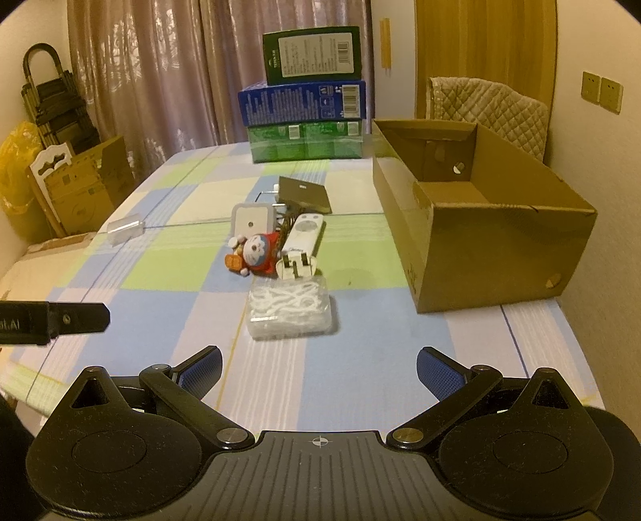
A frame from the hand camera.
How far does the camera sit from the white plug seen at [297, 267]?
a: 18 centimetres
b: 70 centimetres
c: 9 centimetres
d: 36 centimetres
d

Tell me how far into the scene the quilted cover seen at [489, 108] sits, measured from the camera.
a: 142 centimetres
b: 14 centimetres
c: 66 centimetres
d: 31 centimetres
c

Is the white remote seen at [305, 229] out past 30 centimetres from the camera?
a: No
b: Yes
b

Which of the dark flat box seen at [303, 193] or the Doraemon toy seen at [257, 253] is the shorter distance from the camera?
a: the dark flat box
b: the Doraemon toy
b

